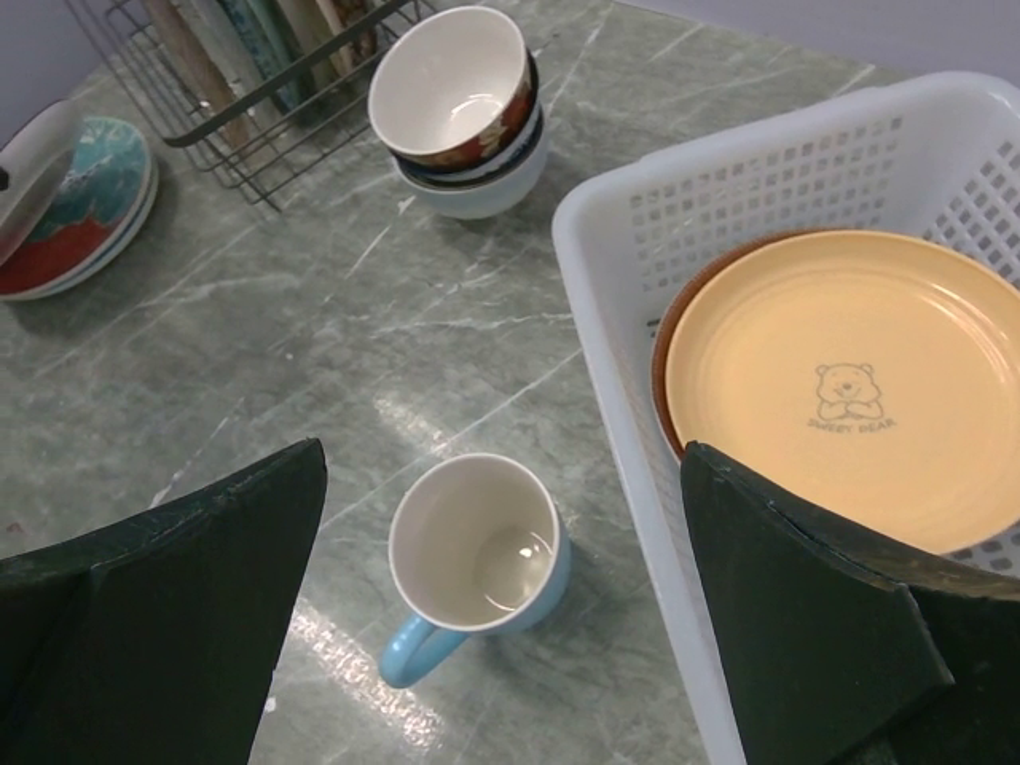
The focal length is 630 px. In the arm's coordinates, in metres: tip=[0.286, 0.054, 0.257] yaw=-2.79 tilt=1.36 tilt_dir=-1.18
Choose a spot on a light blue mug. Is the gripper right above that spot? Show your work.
Light blue mug: pixel (480, 542)
Spot straight below the gripper: (601, 601)
Gap right in the image ≈ -0.067 m
Gap up in the image ≈ 0.031 m
Image right, in the arm's axes = (cos(yaw), sin(yaw)) = (cos(-2.79), sin(-2.79)) = (-0.939, -0.344)
Image up, in the arm's axes = (-sin(yaw), cos(yaw)) = (0.344, -0.939)
Move = gap right × image right + gap up × image up = -0.067 × (-0.939, -0.344) + 0.031 × (0.344, -0.939) = (0.074, -0.006) m
Goal = tip + move = (0.286, 0.054) + (0.074, -0.006) = (0.360, 0.048) m
Length of the move = √(0.074² + (-0.006)²) = 0.074 m
Lined up (within 0.02 m)? 0.074 ≥ 0.02, so no
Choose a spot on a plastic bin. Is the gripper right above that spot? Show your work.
Plastic bin: pixel (915, 158)
Spot straight below the gripper: (601, 601)
Gap right in the image ≈ 0.208 m
Gap up in the image ≈ 0.237 m
Image right, in the arm's axes = (cos(yaw), sin(yaw)) = (cos(-2.79), sin(-2.79)) = (-0.939, -0.344)
Image up, in the arm's axes = (-sin(yaw), cos(yaw)) = (0.344, -0.939)
Move = gap right × image right + gap up × image up = 0.208 × (-0.939, -0.344) + 0.237 × (0.344, -0.939) = (-0.114, -0.294) m
Goal = tip + move = (0.286, 0.054) + (-0.114, -0.294) = (0.172, -0.240) m
Length of the move = √((-0.114)² + (-0.294)²) = 0.315 m
Lined up (within 0.02 m)? 0.315 ≥ 0.02, so no
